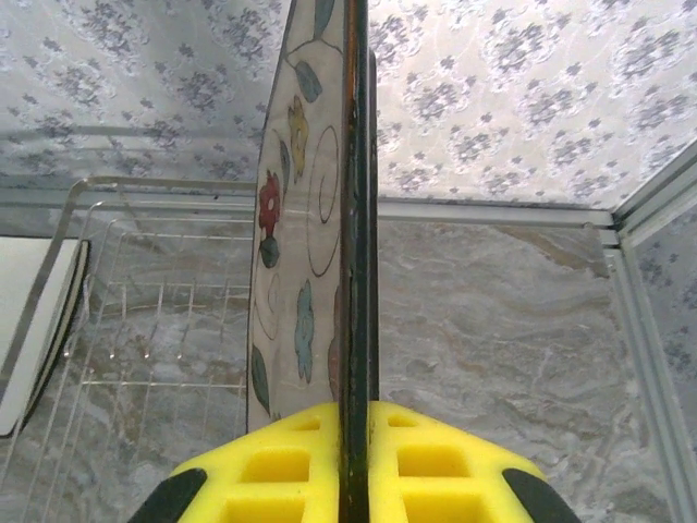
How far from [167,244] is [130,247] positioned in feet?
0.146

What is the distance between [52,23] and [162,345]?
0.317 metres

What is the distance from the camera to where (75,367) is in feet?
1.495

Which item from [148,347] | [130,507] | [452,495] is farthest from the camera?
[148,347]

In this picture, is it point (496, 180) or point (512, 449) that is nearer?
point (512, 449)

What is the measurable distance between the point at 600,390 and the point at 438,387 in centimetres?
18.4

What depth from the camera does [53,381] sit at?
44.9cm

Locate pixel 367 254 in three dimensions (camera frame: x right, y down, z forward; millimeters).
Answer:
(3, -1, 72)

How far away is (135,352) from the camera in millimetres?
465

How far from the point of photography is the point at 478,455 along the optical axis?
0.066 metres

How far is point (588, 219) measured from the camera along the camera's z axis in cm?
58.2

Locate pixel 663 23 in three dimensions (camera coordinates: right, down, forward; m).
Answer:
(0.254, -0.193, 0.342)

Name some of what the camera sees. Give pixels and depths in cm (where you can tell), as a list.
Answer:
- plate (289, 272)
- rack (142, 304): 48.9 cm

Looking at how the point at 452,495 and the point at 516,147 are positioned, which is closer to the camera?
the point at 452,495

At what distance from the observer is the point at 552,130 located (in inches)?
17.87

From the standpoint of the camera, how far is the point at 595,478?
433 millimetres

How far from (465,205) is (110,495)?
1.711ft

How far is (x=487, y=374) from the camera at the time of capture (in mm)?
473
